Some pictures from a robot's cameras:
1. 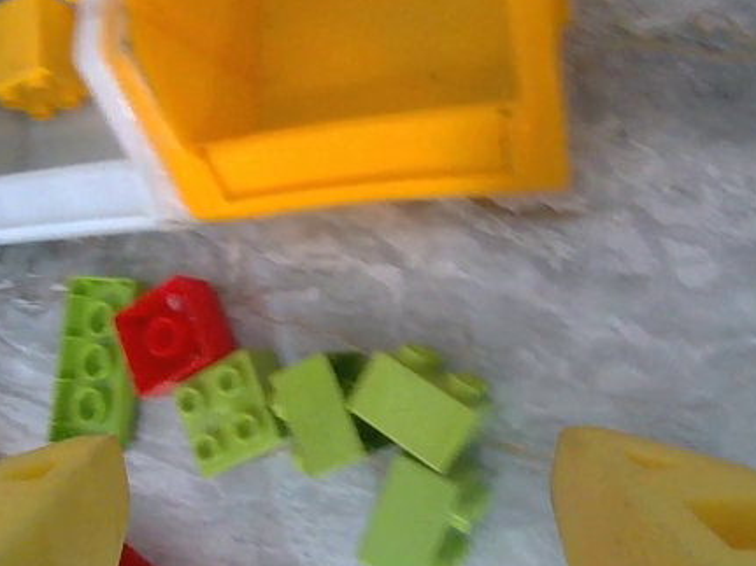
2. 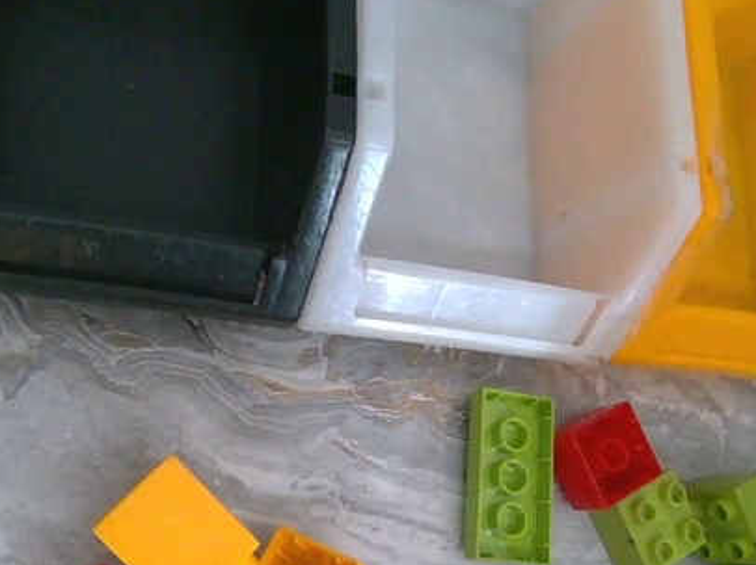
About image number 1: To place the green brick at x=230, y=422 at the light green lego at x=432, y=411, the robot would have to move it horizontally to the right in the image.
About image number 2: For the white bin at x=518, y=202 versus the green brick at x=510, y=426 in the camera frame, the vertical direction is up.
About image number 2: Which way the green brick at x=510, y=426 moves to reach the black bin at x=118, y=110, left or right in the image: left.
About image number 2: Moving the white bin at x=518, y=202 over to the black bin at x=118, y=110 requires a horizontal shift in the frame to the left.
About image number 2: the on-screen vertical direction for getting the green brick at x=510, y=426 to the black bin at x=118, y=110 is up
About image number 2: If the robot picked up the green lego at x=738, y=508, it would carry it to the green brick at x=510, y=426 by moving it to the left in the frame.
